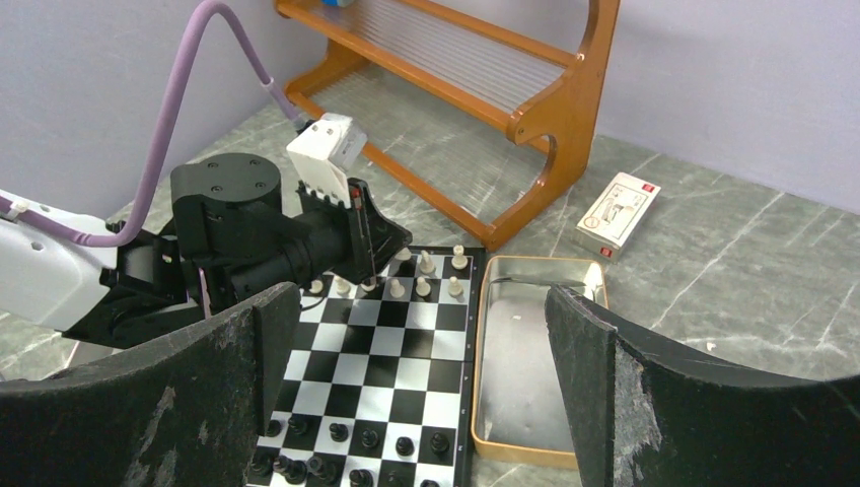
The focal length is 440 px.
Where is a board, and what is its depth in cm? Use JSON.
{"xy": [380, 367], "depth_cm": 43.6}
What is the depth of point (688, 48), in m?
0.51
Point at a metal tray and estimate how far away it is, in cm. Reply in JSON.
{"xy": [520, 431], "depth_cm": 39.8}
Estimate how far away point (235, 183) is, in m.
0.30
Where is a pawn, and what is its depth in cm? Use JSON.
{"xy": [422, 286], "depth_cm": 48.3}
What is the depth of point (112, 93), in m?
0.61
